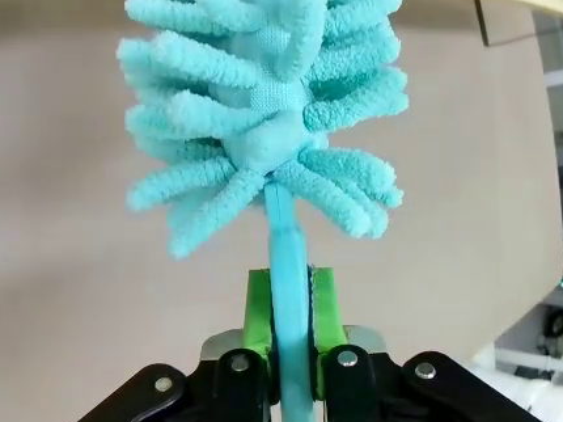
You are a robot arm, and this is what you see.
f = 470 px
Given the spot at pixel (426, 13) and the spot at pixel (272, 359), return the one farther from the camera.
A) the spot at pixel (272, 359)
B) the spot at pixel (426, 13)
B) the spot at pixel (426, 13)
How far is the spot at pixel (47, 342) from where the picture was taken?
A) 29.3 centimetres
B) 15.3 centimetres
A) 29.3 centimetres
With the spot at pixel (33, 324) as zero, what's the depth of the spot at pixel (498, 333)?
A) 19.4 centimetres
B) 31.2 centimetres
B) 31.2 centimetres
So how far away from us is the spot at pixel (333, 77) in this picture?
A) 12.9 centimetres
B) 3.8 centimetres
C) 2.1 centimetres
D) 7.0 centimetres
A) 12.9 centimetres
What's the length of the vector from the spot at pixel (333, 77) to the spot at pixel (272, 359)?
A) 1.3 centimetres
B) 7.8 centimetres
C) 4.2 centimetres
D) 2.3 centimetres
B) 7.8 centimetres
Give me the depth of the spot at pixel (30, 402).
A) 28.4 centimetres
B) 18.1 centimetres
A) 28.4 centimetres
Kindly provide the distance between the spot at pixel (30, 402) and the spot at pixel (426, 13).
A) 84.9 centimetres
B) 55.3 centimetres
B) 55.3 centimetres
